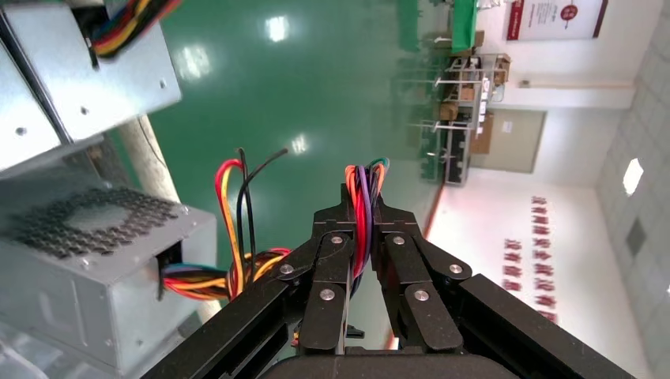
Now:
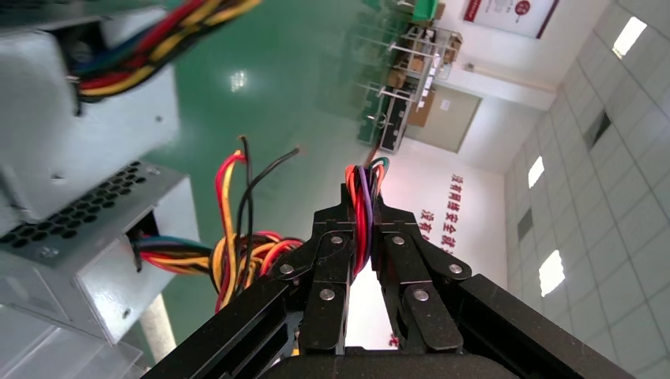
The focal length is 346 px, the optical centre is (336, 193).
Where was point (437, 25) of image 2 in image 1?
[480, 52]
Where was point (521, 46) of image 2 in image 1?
[578, 49]
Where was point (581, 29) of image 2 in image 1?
[646, 15]
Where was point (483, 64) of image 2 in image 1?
[539, 77]
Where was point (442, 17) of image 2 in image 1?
[484, 43]
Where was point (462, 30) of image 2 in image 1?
[508, 50]
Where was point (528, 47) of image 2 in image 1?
[586, 49]
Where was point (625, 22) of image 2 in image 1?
out of view
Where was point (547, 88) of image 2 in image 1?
[622, 84]
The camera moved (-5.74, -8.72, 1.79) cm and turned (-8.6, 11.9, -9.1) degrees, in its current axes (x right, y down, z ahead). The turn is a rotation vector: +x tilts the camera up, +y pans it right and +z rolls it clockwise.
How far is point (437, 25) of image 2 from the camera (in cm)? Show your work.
Same point in image 1: (480, 52)
Lens distortion: small
Corrected for the turn = (480, 52) rotated by (8.6, -11.9, 9.1) degrees = (432, 20)
Disparity in x = 432 - 437 = -5 px, too small to triangulate
Depth by eye: about 528.3 cm
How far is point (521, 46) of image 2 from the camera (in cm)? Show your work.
Same point in image 1: (578, 49)
Lens distortion: small
Corrected for the turn = (578, 49) rotated by (8.6, -11.9, 9.1) degrees = (516, 40)
Disparity in y = 40 - 46 = -6 px, too small to triangulate
Depth by eye: about 520.5 cm
